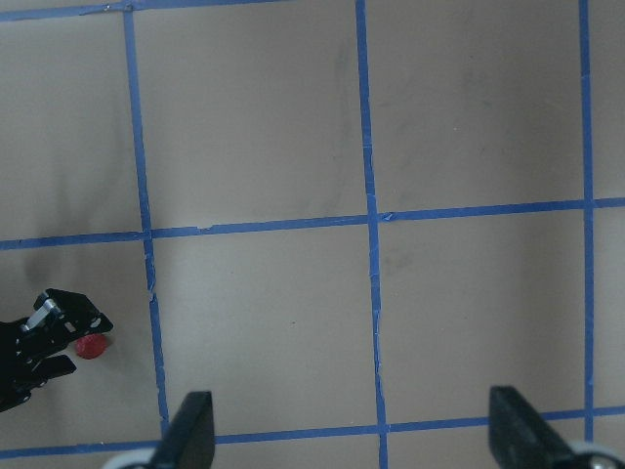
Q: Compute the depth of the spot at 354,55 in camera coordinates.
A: 47.6 centimetres
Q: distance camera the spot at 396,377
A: 50.8 centimetres
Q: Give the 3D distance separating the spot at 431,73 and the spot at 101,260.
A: 40.6 centimetres
